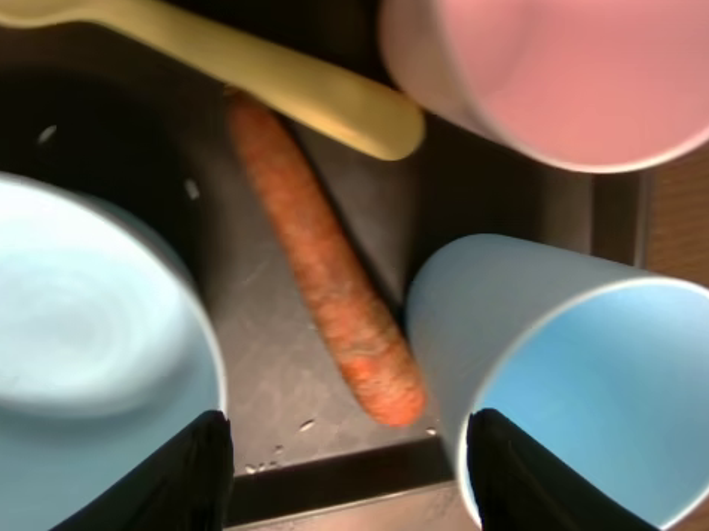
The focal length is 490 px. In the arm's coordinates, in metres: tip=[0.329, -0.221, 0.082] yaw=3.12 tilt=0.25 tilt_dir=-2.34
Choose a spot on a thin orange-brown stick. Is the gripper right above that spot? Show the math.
Thin orange-brown stick: at (357, 324)
Going straight down, the gripper lands at: (306, 310)
Gap right in the image: about 0.016 m
Gap up in the image: about -0.005 m
Image right, in the arm's axes = (cos(yaw), sin(yaw)) = (cos(3.12), sin(3.12)) = (-1.000, 0.022)
Image up, in the arm's axes = (-sin(yaw), cos(yaw)) = (-0.022, -1.000)
Move = gap right * image right + gap up * image up = 0.016 * (-1.000, 0.022) + (-0.005) * (-0.022, -1.000) = (-0.016, 0.005) m
Target = tip + move = (0.329, -0.221) + (-0.016, 0.005) = (0.313, -0.216) m
Length of the move = sqrt((-0.016)^2 + 0.005^2) = 0.017 m
Lined up (within 0.02 m)? 0.017 < 0.02, so yes
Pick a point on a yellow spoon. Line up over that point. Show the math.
Yellow spoon: at (347, 106)
Going straight down, the gripper lands at: (306, 310)
Gap right in the image: about 0.015 m
Gap up in the image: about 0.065 m
Image right, in the arm's axes = (cos(yaw), sin(yaw)) = (cos(3.12), sin(3.12)) = (-1.000, 0.022)
Image up, in the arm's axes = (-sin(yaw), cos(yaw)) = (-0.022, -1.000)
Move = gap right * image right + gap up * image up = 0.015 * (-1.000, 0.022) + 0.065 * (-0.022, -1.000) = (-0.016, -0.065) m
Target = tip + move = (0.329, -0.221) + (-0.016, -0.065) = (0.313, -0.286) m
Length of the move = sqrt((-0.016)^2 + (-0.065)^2) = 0.067 m
Lined up before the move (within 0.02 m)? 0.067 >= 0.02, so no
